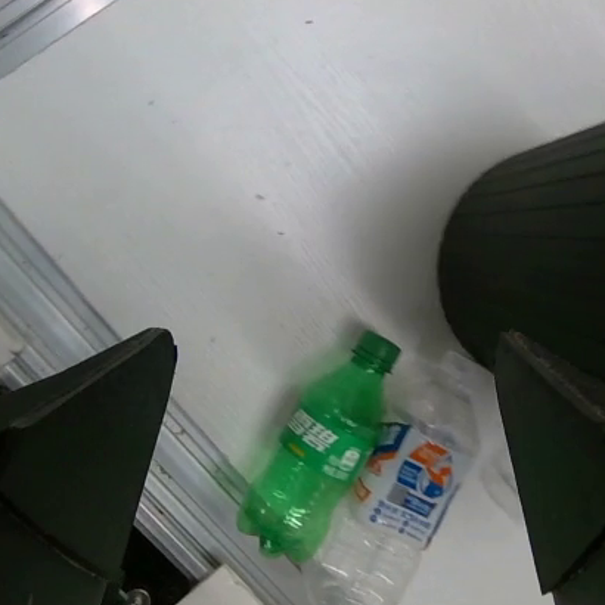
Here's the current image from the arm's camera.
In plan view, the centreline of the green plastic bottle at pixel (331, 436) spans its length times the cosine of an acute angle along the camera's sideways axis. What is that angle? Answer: ~62 deg
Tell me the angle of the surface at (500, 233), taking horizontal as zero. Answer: ~85 deg
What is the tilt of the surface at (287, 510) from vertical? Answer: ~70 deg
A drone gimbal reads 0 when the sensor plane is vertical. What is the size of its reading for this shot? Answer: ~79 deg
